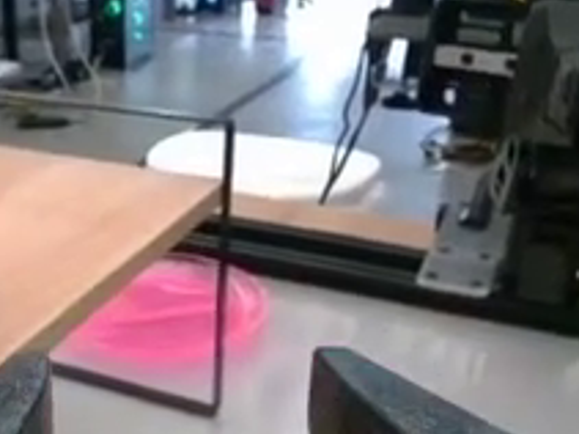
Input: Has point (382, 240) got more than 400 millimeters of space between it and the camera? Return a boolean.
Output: True
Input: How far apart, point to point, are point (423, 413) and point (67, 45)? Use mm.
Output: Roughly 4040 millimeters.
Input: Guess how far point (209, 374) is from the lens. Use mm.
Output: Roughly 570 millimeters.
